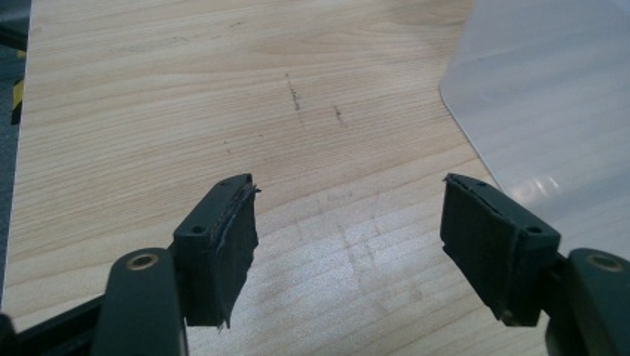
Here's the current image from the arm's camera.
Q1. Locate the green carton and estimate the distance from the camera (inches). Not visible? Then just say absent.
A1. absent

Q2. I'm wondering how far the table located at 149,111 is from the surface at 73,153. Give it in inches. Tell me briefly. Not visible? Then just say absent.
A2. From the surface at 73,153 to the table located at 149,111 it is 1.8 in.

